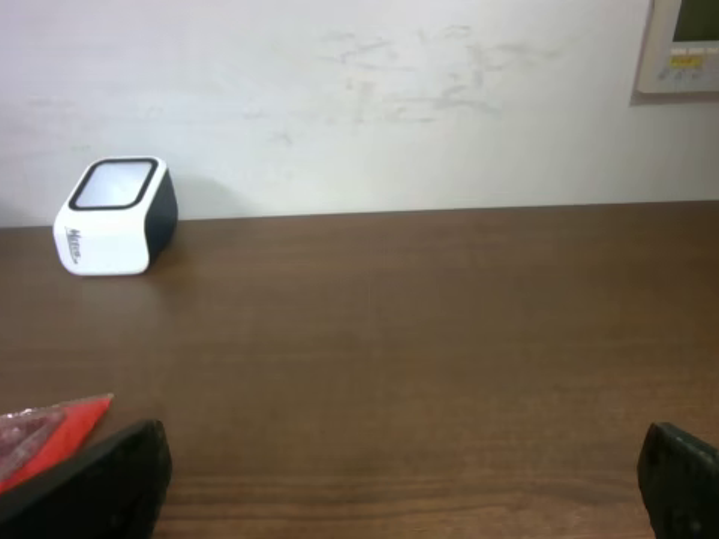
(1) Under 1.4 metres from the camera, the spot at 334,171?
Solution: yes
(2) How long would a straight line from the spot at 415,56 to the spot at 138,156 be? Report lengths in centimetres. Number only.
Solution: 35.1
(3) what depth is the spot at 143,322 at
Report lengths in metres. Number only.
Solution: 0.446
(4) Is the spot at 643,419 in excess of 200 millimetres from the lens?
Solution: yes
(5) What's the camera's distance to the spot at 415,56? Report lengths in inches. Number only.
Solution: 21.5
